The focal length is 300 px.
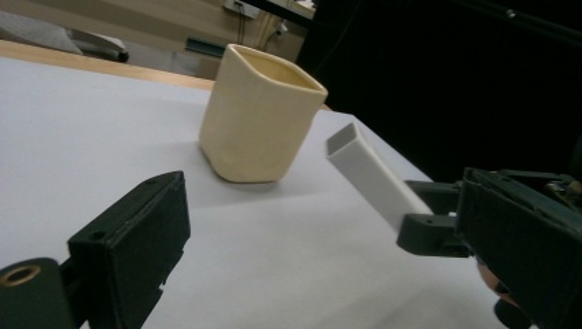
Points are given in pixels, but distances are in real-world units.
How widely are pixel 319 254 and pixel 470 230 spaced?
0.187 metres

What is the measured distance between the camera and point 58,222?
0.184 m

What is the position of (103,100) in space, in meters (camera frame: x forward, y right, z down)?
(0.309, -0.196, -0.067)

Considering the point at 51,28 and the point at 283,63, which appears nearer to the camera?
the point at 283,63

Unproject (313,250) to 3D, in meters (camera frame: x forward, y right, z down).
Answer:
(0.262, 0.019, 0.075)

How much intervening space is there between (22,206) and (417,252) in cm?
23.8

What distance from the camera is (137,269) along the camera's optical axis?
66 millimetres

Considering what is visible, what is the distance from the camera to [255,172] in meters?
0.285

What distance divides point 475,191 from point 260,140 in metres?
0.195

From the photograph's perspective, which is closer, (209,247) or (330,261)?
(209,247)

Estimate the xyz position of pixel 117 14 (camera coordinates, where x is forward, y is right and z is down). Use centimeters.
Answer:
(119.5, -70.5, -61.0)

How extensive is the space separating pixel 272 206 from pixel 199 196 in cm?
6.9

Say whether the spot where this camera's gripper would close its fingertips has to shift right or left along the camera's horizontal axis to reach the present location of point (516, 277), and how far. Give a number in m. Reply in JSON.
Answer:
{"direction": "right", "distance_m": 0.043}

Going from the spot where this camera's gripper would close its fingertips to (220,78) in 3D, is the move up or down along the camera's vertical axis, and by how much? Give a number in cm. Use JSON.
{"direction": "up", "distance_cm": 8.5}

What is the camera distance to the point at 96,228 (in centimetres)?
6.1

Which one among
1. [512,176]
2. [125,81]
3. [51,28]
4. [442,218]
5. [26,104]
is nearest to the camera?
[442,218]

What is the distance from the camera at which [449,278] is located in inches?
12.32

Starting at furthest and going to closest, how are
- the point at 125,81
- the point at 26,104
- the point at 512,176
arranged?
the point at 125,81 > the point at 26,104 > the point at 512,176

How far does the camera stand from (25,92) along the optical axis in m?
0.269

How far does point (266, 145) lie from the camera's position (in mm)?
268

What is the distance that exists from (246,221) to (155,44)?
1.366 m

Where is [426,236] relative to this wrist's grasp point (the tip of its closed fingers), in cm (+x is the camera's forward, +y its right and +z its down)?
(4.3, 6.2, 3.1)

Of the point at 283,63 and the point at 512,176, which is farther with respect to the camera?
the point at 283,63

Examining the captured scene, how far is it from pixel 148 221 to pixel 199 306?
133 millimetres

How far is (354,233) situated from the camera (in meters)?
0.308

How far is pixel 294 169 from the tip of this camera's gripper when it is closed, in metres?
0.250

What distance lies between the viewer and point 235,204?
0.267 meters
